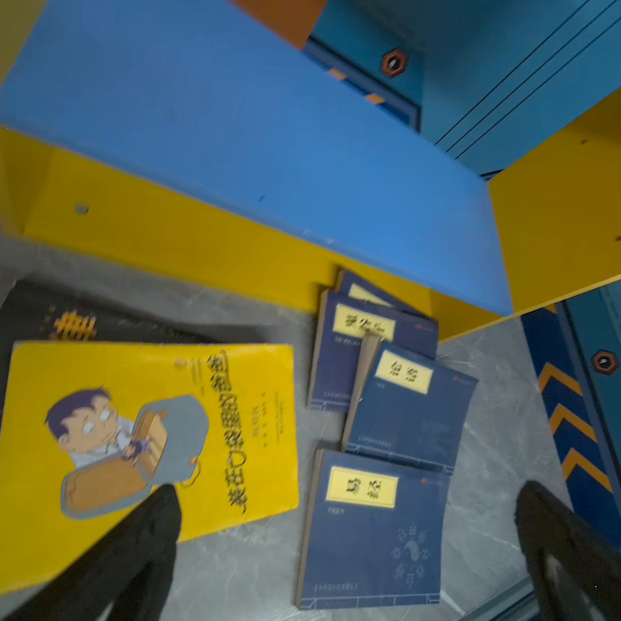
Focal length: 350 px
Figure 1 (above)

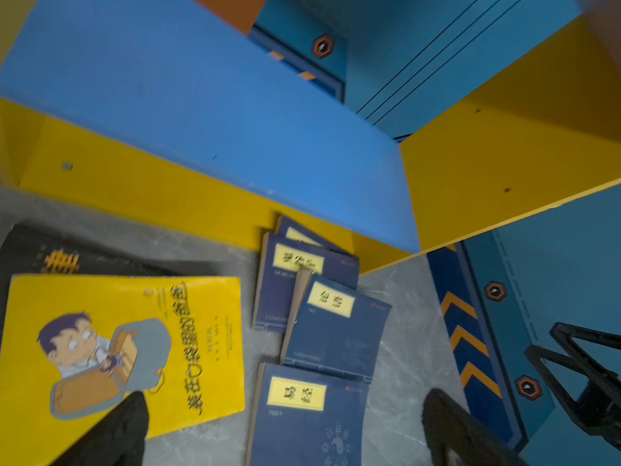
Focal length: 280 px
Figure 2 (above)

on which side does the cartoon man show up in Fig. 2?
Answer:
Left
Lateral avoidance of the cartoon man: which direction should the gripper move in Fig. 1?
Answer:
Right
